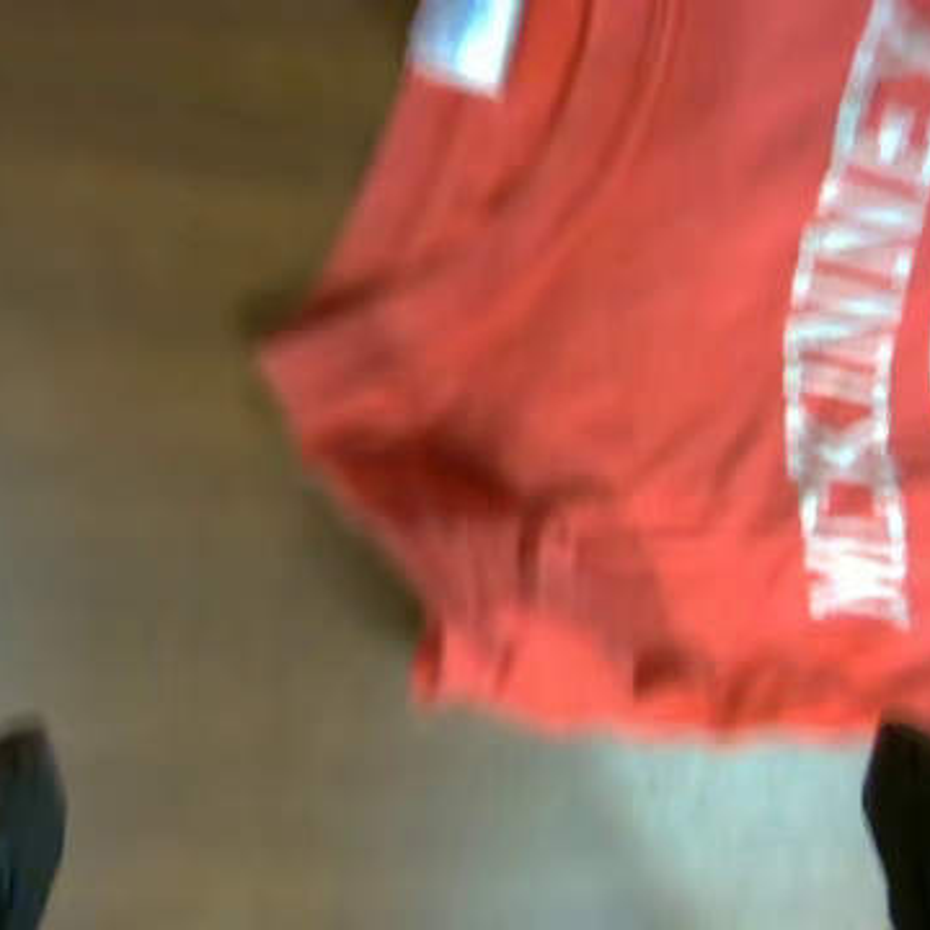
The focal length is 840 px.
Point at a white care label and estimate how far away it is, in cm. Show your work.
Location: (458, 65)
Endpoints: (412, 47), (512, 47)
Size in the image = 512 - 412 = 100 px
Actual size ≈ 2.6 cm
Distance = focal length · actual size / size in the image = 840 · 2.6 / 100 = 21.8 cm
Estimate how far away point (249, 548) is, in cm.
25.1
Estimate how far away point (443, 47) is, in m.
0.218
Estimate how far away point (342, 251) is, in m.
0.232
